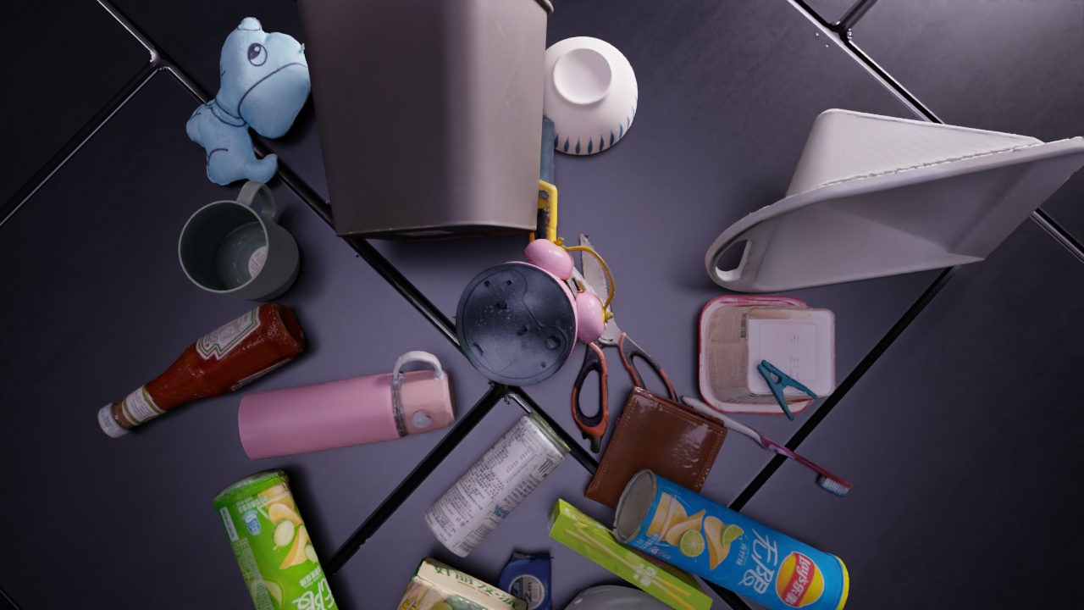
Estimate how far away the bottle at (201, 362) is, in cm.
76.1
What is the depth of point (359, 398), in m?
0.713
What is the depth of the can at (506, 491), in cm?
74.8
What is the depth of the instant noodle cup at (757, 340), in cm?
72.4
